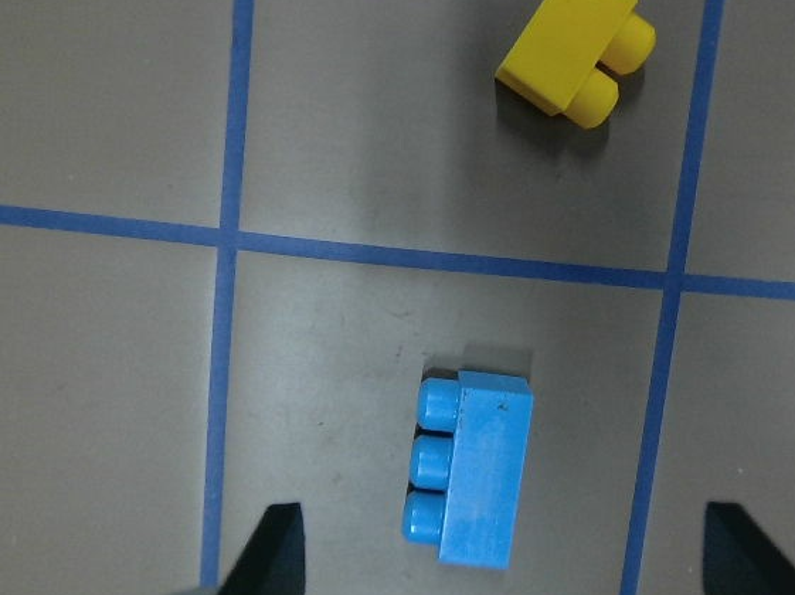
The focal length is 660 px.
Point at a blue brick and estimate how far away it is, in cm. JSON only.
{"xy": [476, 412], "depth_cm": 33.3}
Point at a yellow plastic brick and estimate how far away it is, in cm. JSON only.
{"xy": [584, 26], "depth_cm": 30.7}
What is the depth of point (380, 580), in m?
0.378
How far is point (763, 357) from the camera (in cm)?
36.8
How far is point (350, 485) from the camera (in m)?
0.368
